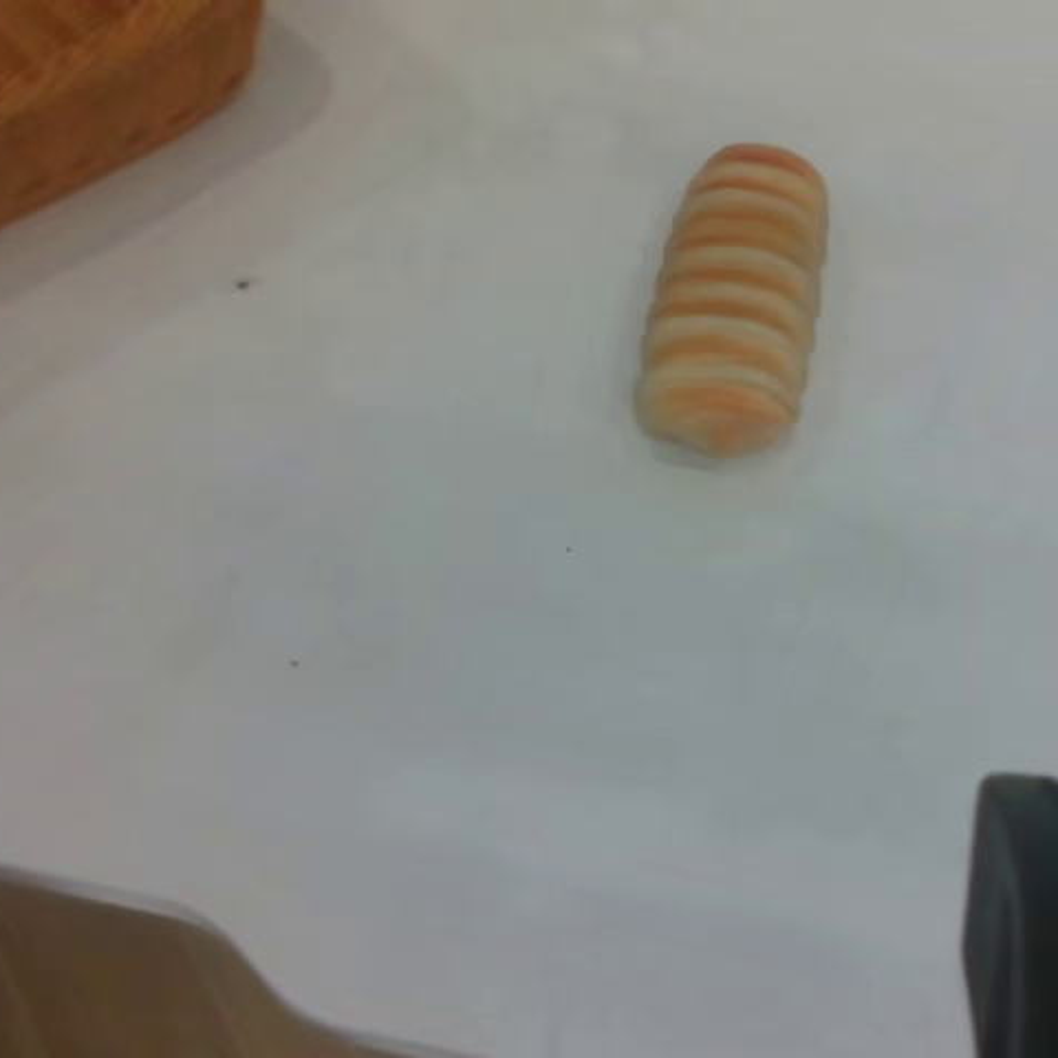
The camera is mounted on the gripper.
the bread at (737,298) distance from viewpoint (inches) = 20
